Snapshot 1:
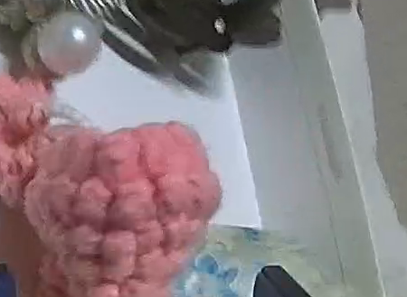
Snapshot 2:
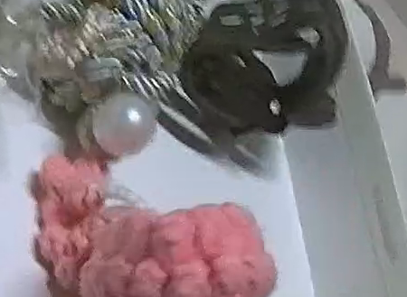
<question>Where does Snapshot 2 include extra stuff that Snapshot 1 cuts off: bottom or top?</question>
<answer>top</answer>
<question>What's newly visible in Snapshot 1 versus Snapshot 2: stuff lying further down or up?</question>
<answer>down</answer>
